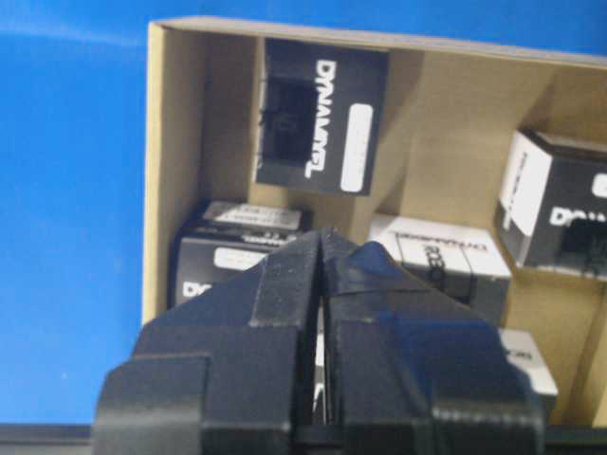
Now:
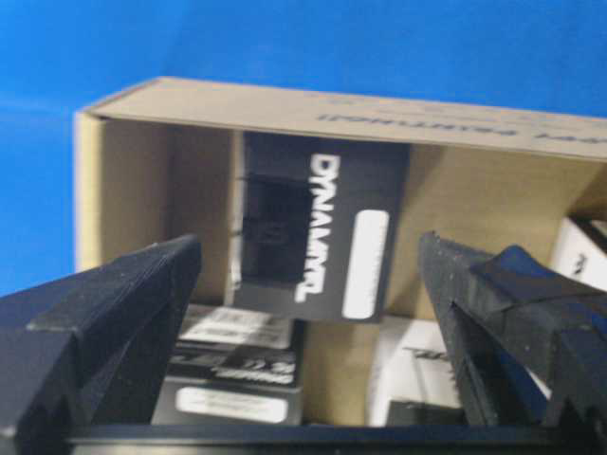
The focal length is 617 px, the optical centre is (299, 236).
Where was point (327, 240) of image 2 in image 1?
[327, 128]
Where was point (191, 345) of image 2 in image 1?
[223, 224]
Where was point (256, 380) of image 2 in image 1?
[274, 244]
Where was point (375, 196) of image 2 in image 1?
[362, 93]
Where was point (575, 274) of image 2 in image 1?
[521, 167]
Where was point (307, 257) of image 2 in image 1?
[313, 141]
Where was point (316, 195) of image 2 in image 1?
[319, 92]
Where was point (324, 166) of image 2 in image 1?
[325, 69]
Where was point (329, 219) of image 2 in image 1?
[329, 111]
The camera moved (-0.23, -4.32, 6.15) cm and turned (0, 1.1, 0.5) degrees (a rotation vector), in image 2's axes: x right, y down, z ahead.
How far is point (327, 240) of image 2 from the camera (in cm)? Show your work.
Match in image 1: (327, 128)
Lens distortion: small
With the camera's turn undone = (327, 128) rotated by (0, -1.1, -0.5) degrees = (314, 128)
Shift in y = 128 − 240 = -112 px
Pixels from centre = 128 − 236 = -108 px
Depth = (focal length × move down − pixels from centre × move ahead) / shift = (617 × (-4.32) − (-108) × 6.15) / (-112) = (-2665.44 − (-664.2)) / (-112) = -2001.24 / (-112) = 17.9 cm
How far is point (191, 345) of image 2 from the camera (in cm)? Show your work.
Match in image 1: (223, 224)
Lens distortion: small
With the camera's turn undone = (223, 224) rotated by (0, -1.1, -0.5) degrees = (211, 225)
Shift in y = 225 − 345 = -120 px
Pixels from centre = 225 − 236 = -11 px
Depth = (focal length × move down − pixels from centre × move ahead) / shift = (617 × (-4.32) − (-11) × 6.15) / (-120) = (-2665.44 − (-67.65)) / (-120) = -2597.79 / (-120) = 21.6 cm
